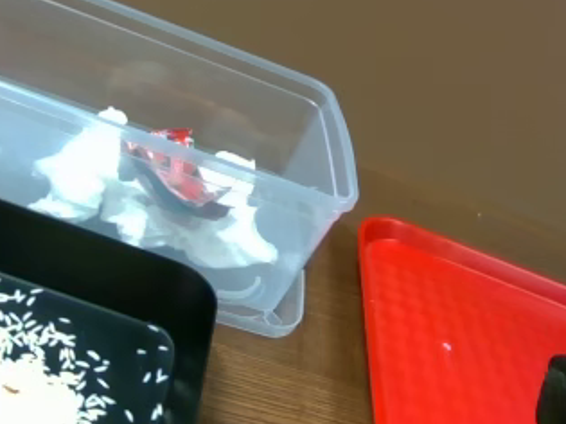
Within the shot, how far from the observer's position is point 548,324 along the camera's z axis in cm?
51.2

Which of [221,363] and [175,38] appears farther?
[175,38]

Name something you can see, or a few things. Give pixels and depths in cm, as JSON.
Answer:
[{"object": "black tray", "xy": [47, 259], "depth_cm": 31.1}]

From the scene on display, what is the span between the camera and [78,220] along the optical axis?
1.091 feet

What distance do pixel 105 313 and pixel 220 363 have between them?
2.75 inches

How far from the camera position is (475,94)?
0.612m

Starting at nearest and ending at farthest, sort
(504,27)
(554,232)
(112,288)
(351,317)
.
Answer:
1. (112,288)
2. (351,317)
3. (504,27)
4. (554,232)

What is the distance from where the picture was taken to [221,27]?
1.888 ft

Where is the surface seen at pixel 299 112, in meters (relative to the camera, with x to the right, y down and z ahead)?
(0.012, -0.081, 0.469)

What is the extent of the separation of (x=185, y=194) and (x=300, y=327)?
0.129 m

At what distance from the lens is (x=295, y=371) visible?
35.1cm

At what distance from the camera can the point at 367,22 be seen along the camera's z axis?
57.1 centimetres

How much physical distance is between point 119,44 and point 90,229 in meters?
0.176

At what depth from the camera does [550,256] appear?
63.5cm

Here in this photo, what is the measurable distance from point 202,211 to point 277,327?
9.4cm

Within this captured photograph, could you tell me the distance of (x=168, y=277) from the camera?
315mm

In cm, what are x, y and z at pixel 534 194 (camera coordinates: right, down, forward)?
(28.8, -2.0, 68.0)
